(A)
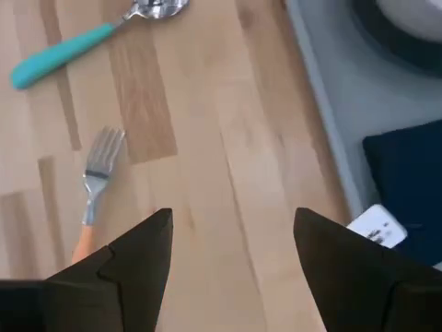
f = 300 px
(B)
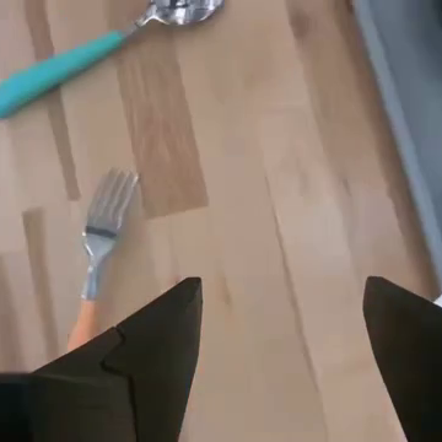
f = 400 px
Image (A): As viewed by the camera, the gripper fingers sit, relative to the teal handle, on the right.
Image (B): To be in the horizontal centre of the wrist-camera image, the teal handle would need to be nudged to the right.
